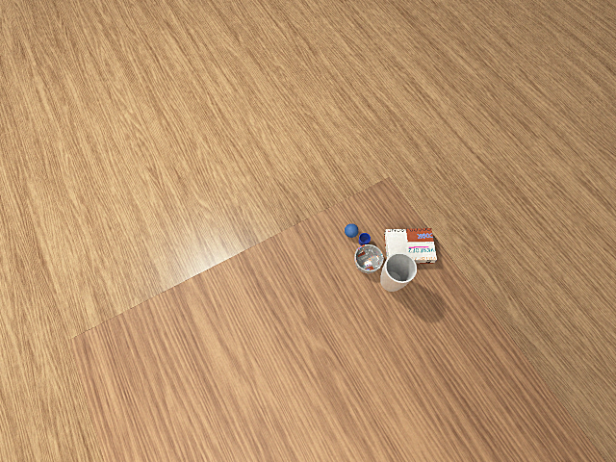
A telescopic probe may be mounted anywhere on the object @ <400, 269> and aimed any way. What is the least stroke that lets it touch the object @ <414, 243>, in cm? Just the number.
1.5
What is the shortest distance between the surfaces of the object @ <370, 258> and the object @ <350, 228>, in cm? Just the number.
4.1
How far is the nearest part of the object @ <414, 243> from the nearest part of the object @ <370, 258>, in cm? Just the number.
1.9
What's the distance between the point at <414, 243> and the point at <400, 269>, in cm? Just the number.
9.3
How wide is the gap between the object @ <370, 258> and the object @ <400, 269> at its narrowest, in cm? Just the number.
1.1
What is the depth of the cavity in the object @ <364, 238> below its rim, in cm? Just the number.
2.3
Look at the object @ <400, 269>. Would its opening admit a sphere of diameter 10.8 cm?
No
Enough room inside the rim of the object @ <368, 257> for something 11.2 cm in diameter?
No
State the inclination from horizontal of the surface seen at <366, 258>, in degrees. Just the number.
0
